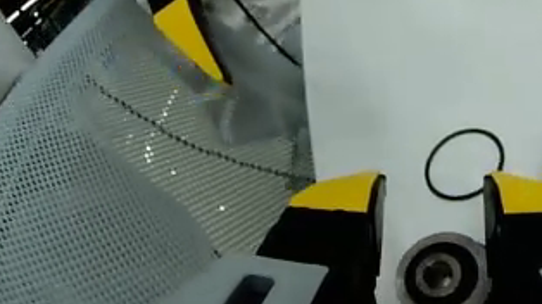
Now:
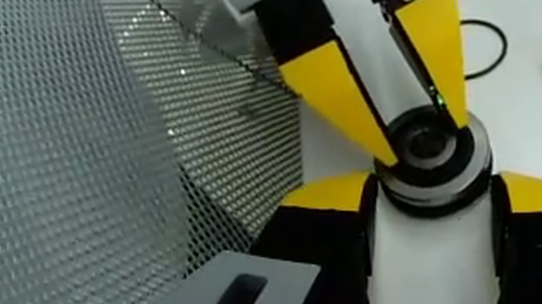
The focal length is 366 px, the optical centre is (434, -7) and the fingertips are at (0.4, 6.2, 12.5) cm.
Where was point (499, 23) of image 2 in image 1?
[493, 127]
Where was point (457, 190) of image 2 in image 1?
out of view
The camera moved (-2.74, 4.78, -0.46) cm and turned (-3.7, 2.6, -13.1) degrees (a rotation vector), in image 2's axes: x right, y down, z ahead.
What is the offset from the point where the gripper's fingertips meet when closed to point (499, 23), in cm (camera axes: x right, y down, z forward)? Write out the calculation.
Match in image 1: (493, 127)
Lens distortion: too large to triangulate
Depth: about 19.5 cm
Right of the camera = (x - centre x) * depth / focal length = (499 - 434) * 19.5 / 366 = 3.5 cm
Down from the camera = (y - centre y) * depth / focal length = (23 - (-7)) * 19.5 / 366 = 1.6 cm
Offset = (right, down, depth) - fingertips = (3.5, 1.6, 19.5) - (0.4, 6.2, 12.5) = (3.1, -4.6, 7.0) cm
Would the fingertips close on that exact spot? no
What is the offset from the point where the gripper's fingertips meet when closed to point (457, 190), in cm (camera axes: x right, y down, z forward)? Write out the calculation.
Match in image 1: out of view, so can't triangulate
Depth: about 10.5 cm
Right of the camera: about 0.8 cm
Down from the camera: about 6.3 cm
Offset = (right, down, depth) - fingertips = (0.8, 6.3, 10.5) - (0.4, 6.2, 12.5) = (0.4, 0.1, -2.0) cm
Would the fingertips close on that exact spot? yes
